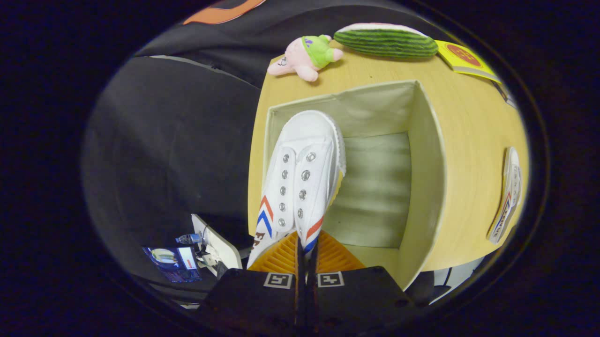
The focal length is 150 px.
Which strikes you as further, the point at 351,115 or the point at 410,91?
the point at 351,115

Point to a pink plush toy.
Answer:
(304, 58)

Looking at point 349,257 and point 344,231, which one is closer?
point 349,257

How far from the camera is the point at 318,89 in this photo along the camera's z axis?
365 mm

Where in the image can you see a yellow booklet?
[464,60]

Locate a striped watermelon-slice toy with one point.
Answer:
(386,41)

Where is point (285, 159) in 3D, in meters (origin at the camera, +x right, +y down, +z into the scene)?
(-0.017, -0.016, 0.139)

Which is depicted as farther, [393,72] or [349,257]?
[393,72]

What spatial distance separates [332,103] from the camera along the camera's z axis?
16.6 cm

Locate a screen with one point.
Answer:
[172,263]

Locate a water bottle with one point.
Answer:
[189,239]

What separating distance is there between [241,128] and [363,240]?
85.4 cm

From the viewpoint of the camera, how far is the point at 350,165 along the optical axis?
0.313 metres

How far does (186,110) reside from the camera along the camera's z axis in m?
0.524

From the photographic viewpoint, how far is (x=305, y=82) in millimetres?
390

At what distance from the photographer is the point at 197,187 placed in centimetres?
71.8

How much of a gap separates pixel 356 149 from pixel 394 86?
200 mm

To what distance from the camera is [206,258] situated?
0.563m

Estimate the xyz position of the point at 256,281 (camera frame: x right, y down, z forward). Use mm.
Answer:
(-25, 63, 58)

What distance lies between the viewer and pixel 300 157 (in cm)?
12.8

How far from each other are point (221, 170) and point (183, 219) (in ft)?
1.448

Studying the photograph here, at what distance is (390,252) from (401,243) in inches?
1.21
